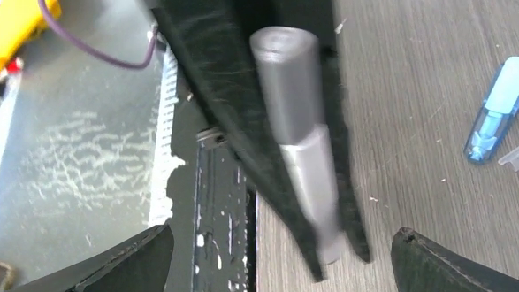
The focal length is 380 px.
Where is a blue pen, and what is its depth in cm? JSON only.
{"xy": [513, 78], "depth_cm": 29.1}
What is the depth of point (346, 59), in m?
0.381
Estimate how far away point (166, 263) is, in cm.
14.4
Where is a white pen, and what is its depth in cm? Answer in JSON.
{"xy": [284, 46], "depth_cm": 8.4}
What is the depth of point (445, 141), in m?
0.313
